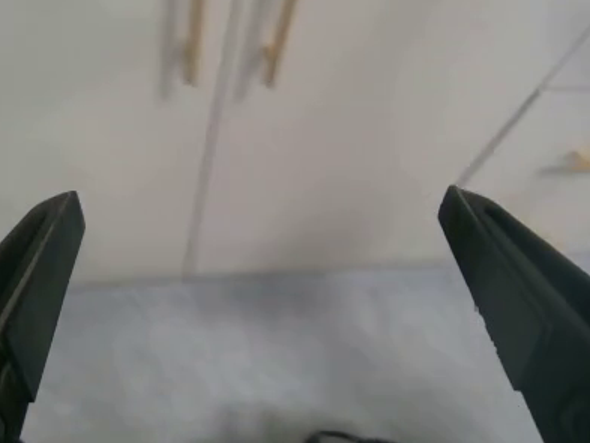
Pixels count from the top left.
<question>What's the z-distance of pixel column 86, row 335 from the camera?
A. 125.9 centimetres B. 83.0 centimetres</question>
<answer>B.</answer>
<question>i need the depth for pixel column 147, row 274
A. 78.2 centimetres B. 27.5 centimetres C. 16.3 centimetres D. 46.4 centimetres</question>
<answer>A.</answer>
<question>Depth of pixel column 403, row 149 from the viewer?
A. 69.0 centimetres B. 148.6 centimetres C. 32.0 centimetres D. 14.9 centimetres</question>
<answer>A.</answer>
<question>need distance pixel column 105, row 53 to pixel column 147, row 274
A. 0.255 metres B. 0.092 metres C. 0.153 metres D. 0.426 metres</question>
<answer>D.</answer>
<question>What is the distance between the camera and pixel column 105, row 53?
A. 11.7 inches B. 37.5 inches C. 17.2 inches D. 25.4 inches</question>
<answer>C.</answer>
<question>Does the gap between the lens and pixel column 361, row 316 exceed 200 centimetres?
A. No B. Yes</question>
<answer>A.</answer>
